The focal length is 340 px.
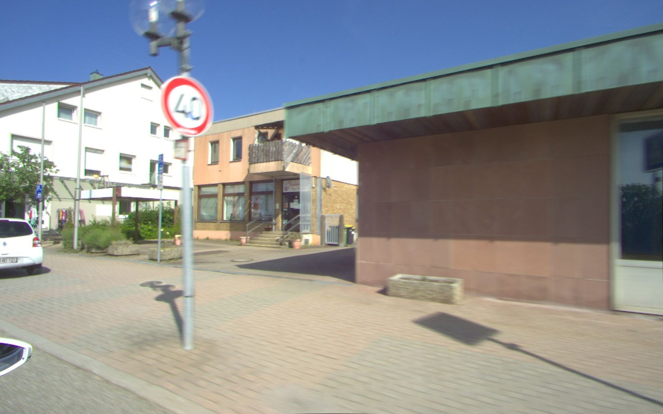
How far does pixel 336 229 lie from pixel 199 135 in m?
14.6

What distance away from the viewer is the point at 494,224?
19.2 ft

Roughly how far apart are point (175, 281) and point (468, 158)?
22.3 ft

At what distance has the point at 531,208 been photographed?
558 centimetres

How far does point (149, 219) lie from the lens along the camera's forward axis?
77.5ft

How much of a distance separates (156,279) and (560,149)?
8705 millimetres

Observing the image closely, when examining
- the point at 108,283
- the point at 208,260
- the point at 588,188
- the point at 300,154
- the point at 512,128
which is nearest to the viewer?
the point at 588,188

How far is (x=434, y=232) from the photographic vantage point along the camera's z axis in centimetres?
639

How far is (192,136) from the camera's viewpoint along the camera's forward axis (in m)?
3.65

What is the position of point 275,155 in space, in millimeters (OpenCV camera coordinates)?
(-2758, -2743, 16610)

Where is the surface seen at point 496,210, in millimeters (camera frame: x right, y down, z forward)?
(2840, -43, 5847)

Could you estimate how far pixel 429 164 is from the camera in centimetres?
644

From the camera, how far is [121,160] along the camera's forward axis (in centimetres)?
2493

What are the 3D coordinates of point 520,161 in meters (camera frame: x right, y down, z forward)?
(3.16, -0.84, 5.69)

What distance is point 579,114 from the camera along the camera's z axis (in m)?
5.11

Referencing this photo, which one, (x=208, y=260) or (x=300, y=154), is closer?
(x=208, y=260)

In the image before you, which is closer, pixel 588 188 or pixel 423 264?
pixel 588 188

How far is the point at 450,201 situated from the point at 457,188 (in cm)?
26

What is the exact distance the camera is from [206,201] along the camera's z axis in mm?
23428

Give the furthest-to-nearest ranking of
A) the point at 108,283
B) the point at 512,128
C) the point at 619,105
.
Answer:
the point at 108,283 → the point at 512,128 → the point at 619,105

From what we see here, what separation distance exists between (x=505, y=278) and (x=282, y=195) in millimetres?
15291

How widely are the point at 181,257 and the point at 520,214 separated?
416 inches

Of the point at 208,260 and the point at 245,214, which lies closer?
the point at 208,260
